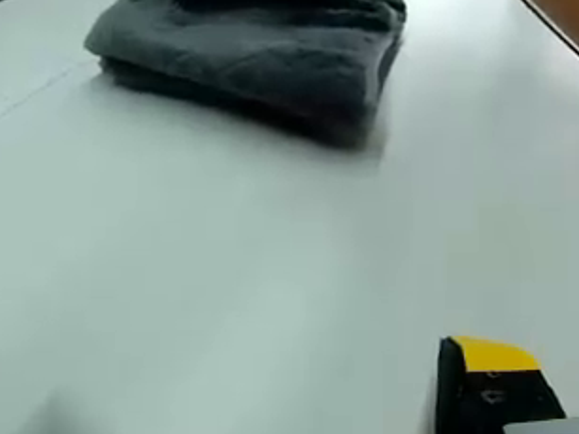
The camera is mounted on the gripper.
Question: distance camera the spot at pixel (442, 104)
a: 14cm b: 29cm c: 10cm d: 20cm
Answer: b

Question: distance camera the spot at pixel (87, 110)
a: 18cm b: 69cm c: 44cm d: 28cm
Answer: d

Question: Looking at this photo, what's the depth of the spot at pixel (361, 393)?
a: 41cm b: 14cm c: 24cm
Answer: b

Question: How far does the spot at pixel (264, 10) lie from the point of view of this shot?
a: 20cm b: 55cm c: 33cm d: 12cm
Answer: c

Question: For this image, is the spot at pixel (508, 340) less than 30cm away from the camera?
a: Yes b: No
Answer: a

Question: Can you tell how far the spot at pixel (97, 193) is from the camera?
a: 71cm b: 39cm c: 21cm
Answer: c

Question: Please report the distance between the lens and the spot at pixel (542, 172).
a: 16cm b: 34cm c: 23cm
Answer: c

